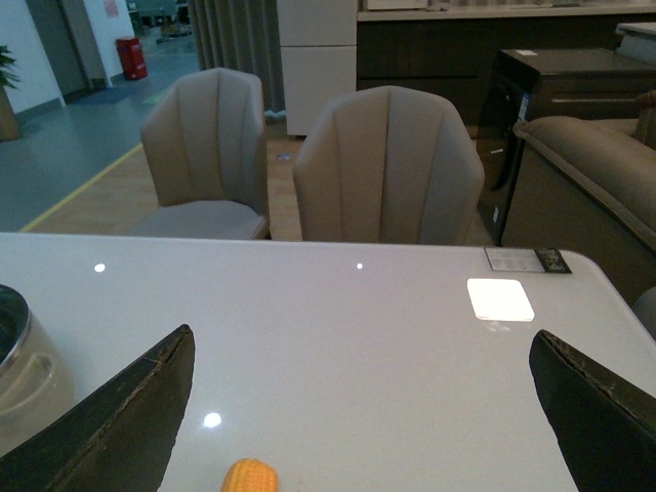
<question>Should someone behind the camera, looking the same way, grab the pot at [35, 376] with their right or left hand to avoid reaching across their body?</question>
<answer>left</answer>
<question>To bring the pot at [35, 376] to the middle of the view, should the viewport pan left or right?</question>
<answer>left</answer>
